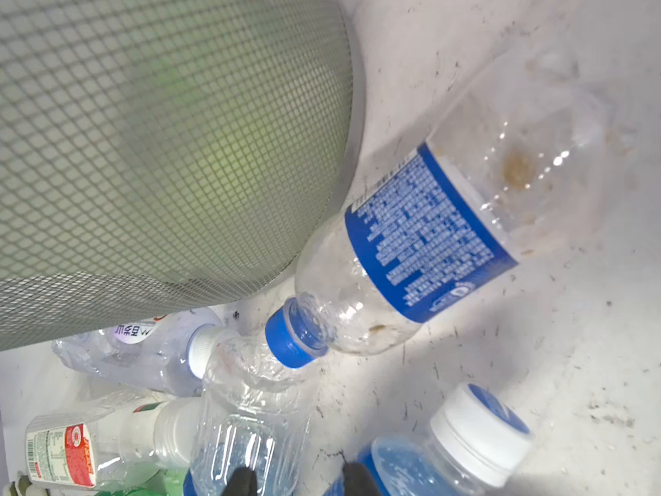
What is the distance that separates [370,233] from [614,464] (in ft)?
0.418

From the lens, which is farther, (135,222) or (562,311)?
(562,311)

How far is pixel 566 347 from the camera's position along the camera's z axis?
164 millimetres

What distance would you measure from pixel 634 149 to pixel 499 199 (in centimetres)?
6.8

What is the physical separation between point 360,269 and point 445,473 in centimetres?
7.6

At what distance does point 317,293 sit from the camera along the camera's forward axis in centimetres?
15.9

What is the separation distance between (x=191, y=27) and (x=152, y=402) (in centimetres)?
23.8

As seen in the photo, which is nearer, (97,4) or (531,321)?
(97,4)

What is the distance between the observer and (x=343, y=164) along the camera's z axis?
20.2 centimetres

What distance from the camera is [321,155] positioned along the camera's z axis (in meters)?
0.182

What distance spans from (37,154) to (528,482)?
21.1 centimetres

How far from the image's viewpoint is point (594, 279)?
6.31 inches

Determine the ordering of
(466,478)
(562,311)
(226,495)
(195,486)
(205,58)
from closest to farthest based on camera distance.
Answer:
(226,495)
(205,58)
(466,478)
(562,311)
(195,486)

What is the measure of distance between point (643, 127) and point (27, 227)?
8.15 inches

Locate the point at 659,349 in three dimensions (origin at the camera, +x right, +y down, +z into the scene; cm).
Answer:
(12.0, 3.5, 15.0)

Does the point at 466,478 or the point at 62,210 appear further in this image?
the point at 466,478

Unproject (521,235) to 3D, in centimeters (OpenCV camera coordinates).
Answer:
(6.5, -0.4, 13.7)

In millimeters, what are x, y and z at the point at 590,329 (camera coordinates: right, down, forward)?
(103, 31, 160)

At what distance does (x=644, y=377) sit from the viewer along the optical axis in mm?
152

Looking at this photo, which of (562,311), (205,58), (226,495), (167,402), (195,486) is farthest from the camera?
(167,402)

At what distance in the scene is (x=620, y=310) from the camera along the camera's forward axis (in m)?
0.156

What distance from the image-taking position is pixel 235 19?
0.122 metres

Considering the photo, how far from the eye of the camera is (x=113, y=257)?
11.6 cm
